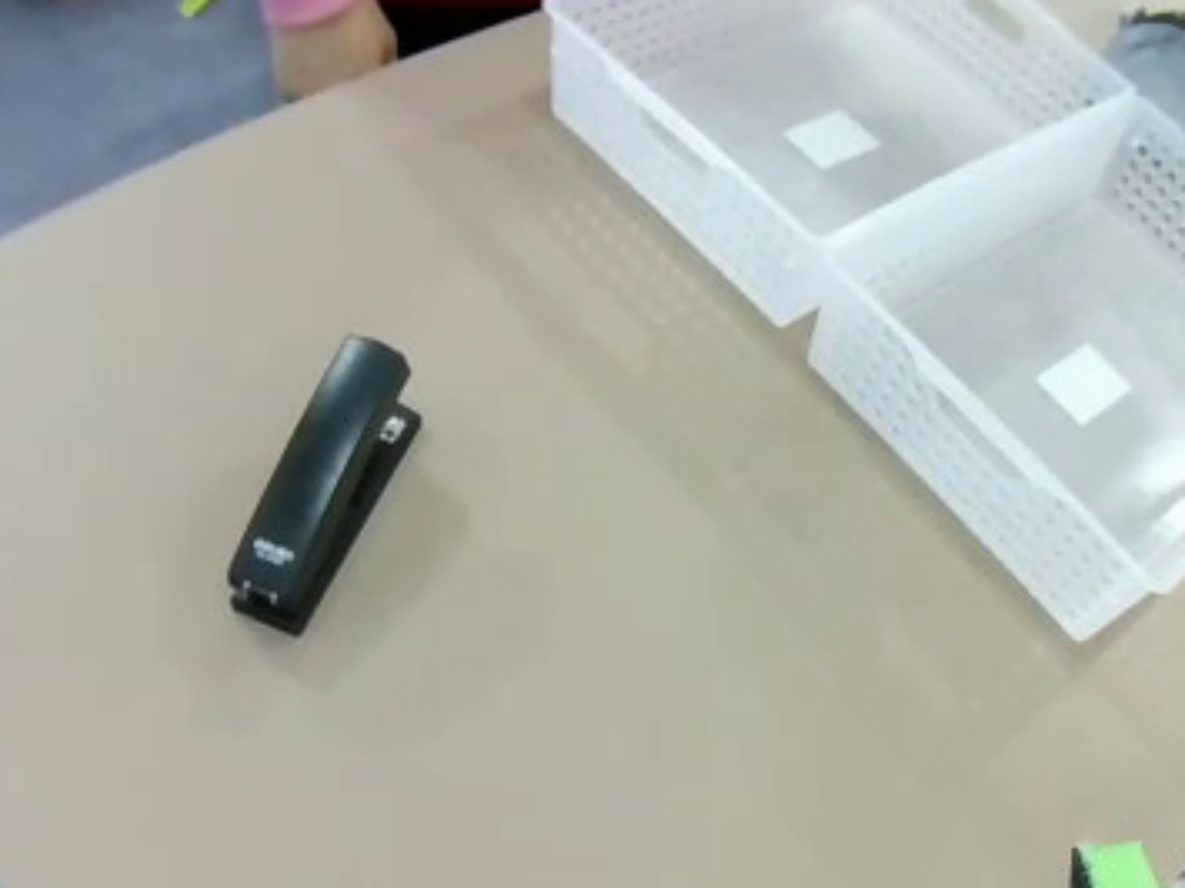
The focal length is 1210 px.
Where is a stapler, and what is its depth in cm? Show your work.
Location: (325, 482)
Opposite edges: (257, 618), (396, 352)
Apparent size = √((396 - 257)² + (618 - 352)²) = 300 px
Actual size ≈ 12.1 cm
Distance from the camera = focal length · actual size / apparent size = 1210 · 12.1 / 300 = 48.8 cm
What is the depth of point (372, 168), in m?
0.61
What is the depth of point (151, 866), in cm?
42.5
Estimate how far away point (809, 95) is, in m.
0.69
